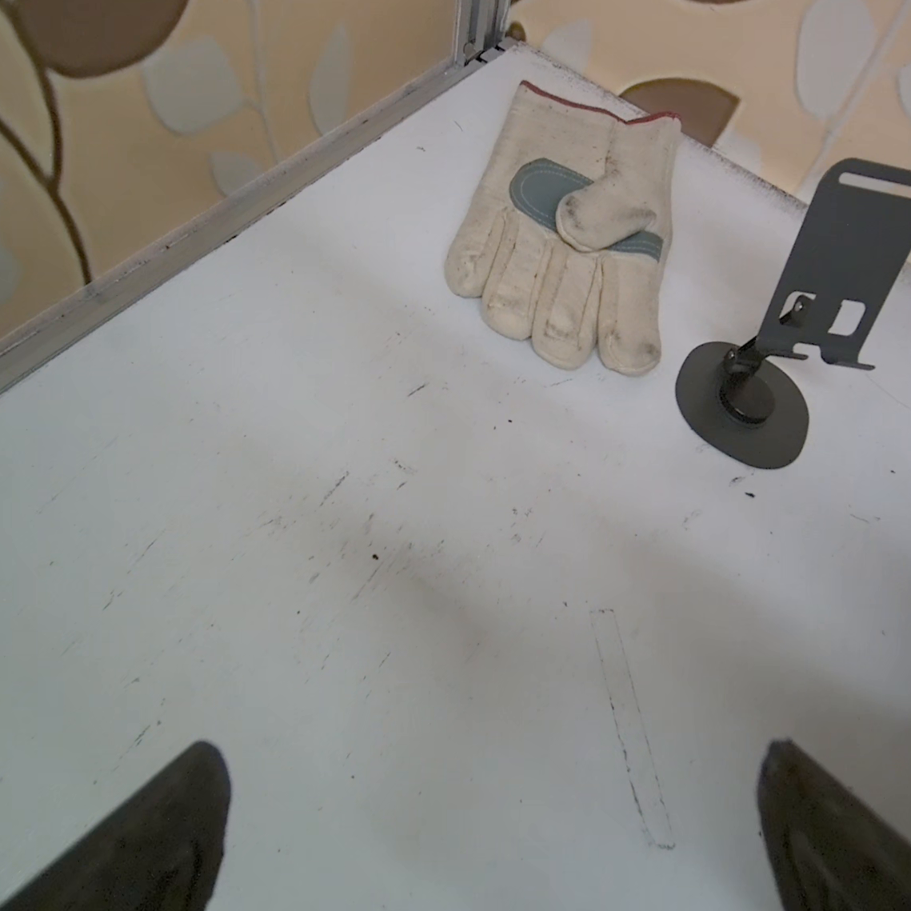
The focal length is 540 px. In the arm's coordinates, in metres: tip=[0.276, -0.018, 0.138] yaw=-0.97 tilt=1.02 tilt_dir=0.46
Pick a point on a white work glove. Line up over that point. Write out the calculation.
White work glove: pixel (559, 248)
Where the gripper would land: (420, 788)
Gap right in the image ≈ 0.066 m
Gap up in the image ≈ 0.277 m
Image right, in the arm's axes = (cos(yaw), sin(yaw)) = (cos(-0.97), sin(-0.97)) = (0.565, -0.825)
Image up, in the arm's axes = (-sin(yaw), cos(yaw)) = (0.825, 0.565)
Move = gap right · image right + gap up · image up = 0.066 · (0.565, -0.825) + 0.277 · (0.825, 0.565) = (0.266, 0.102) m
Goal = tip + move = (0.276, -0.018) + (0.266, 0.102) = (0.542, 0.084) m
Length of the move = √(0.266² + 0.102²) = 0.285 m
Already lined up (within 0.02 m)? 0.285 ≥ 0.02, so no
